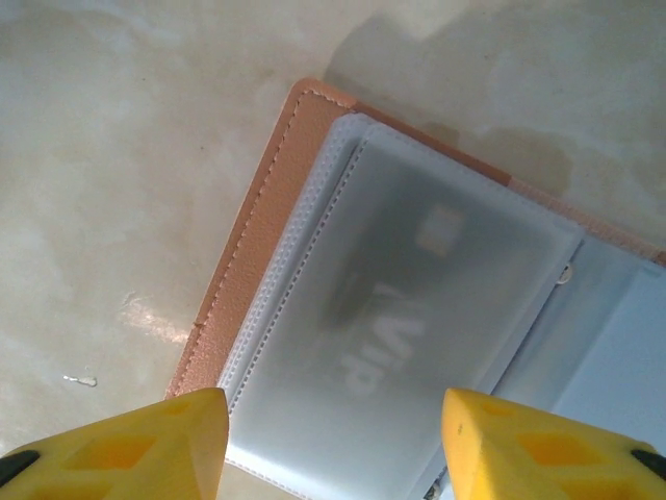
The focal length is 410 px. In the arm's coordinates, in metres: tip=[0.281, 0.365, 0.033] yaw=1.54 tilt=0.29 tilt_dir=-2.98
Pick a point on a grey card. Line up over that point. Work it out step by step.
Grey card: pixel (380, 332)
Going straight down, the gripper lands at: (338, 380)
Offset right in the image ≈ 0.011 m
Offset up in the image ≈ 0.014 m
Image right, in the arm's axes = (cos(yaw), sin(yaw)) = (cos(1.54), sin(1.54)) = (0.031, 1.000)
Image up, in the arm's axes = (-sin(yaw), cos(yaw)) = (-1.000, 0.031)
Move = offset right × image right + offset up × image up = 0.011 × (0.031, 1.000) + 0.014 × (-1.000, 0.031) = (-0.014, 0.011) m
New position = tip + move = (0.281, 0.365) + (-0.014, 0.011) = (0.267, 0.376) m
Distance to move = √((-0.014)² + 0.011²) = 0.018 m
Lined up to begin with (within 0.02 m)? 0.018 < 0.02, so yes
